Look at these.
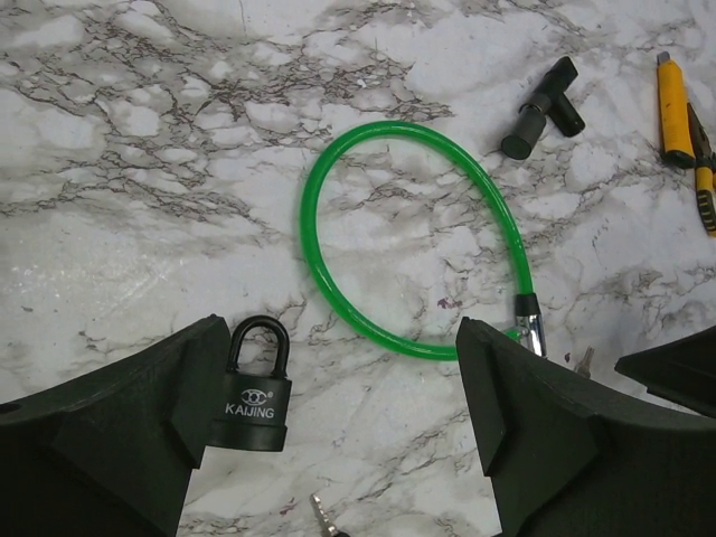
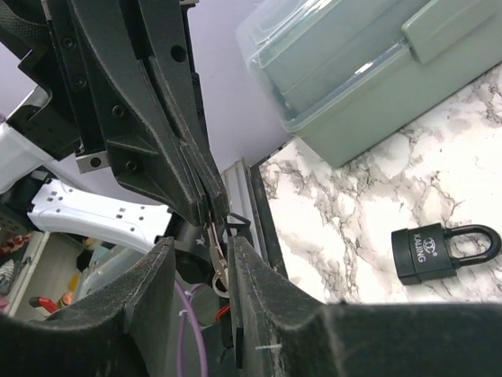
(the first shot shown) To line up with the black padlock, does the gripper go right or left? Left
